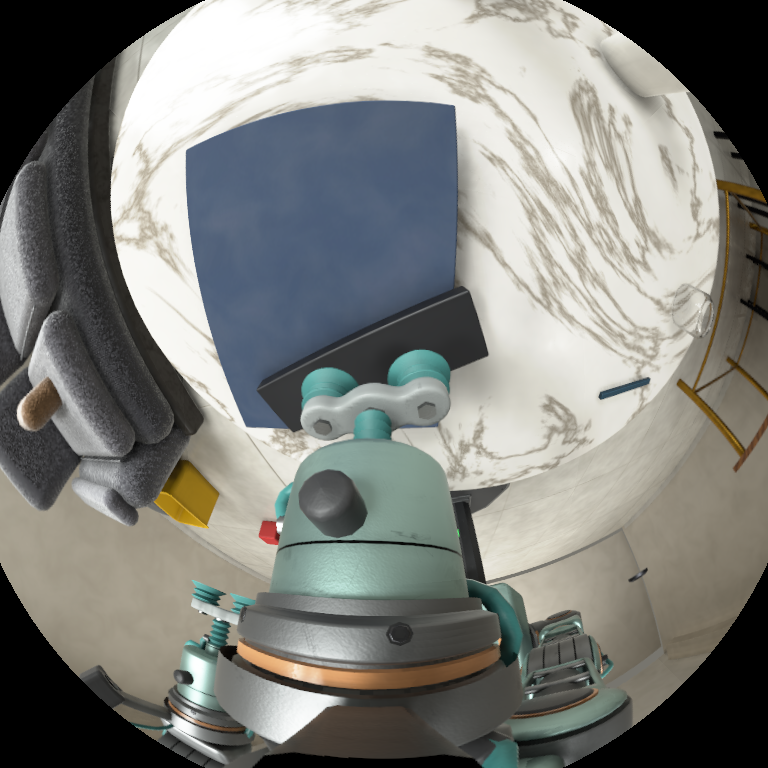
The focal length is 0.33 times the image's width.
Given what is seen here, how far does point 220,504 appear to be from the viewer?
1.410 metres

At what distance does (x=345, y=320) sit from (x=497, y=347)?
161 millimetres

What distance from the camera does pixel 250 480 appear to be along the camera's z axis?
1.197 meters

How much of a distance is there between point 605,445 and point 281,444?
1.728 m

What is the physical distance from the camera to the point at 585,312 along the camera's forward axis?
0.223 metres

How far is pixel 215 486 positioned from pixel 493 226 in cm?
177.0

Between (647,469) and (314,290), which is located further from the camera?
(647,469)

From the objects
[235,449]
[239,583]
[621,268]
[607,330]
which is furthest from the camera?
[239,583]

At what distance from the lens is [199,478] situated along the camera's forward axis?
117.5cm

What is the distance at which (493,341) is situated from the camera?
0.812 ft

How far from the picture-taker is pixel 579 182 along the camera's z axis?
14.3 centimetres

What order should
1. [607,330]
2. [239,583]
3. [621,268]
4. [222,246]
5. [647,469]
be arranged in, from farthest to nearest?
1. [239,583]
2. [647,469]
3. [607,330]
4. [621,268]
5. [222,246]

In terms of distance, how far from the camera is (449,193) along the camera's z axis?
0.143 metres

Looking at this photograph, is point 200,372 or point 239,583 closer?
point 200,372

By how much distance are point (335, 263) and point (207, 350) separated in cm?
19.2

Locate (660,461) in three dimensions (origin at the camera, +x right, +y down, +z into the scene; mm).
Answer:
(2869, 804, 1426)

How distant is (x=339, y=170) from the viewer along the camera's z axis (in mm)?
133

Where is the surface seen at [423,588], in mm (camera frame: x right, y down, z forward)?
(7, 39, 37)

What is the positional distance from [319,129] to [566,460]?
566mm

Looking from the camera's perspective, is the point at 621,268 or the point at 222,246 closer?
the point at 222,246

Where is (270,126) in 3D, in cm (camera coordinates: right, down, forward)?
(-8.4, -19.0, 10.5)

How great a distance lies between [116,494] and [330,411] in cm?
105.3

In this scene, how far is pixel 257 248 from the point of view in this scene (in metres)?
0.162
